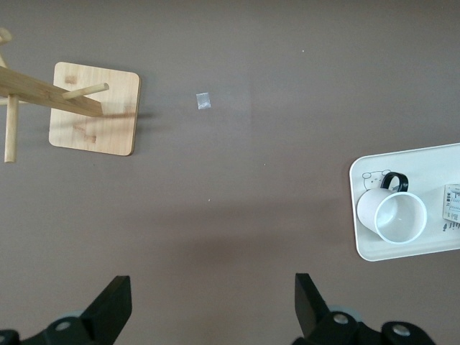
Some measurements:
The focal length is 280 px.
[request] so where's the small white scrap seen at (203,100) relative to the camera? x, y, z please, in millimetres, axes x right, y down, z forward.
[reply] (-56, -148, 551)
[request] quick one: x, y, z of the wooden peg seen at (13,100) from the camera in millimetres? axes x right, y down, z forward.
[reply] (-236, -81, 298)
[request] What is the position of the cup in millimetres, measured from the camera along the axes x right, y down, z forward?
[reply] (337, 80, 578)
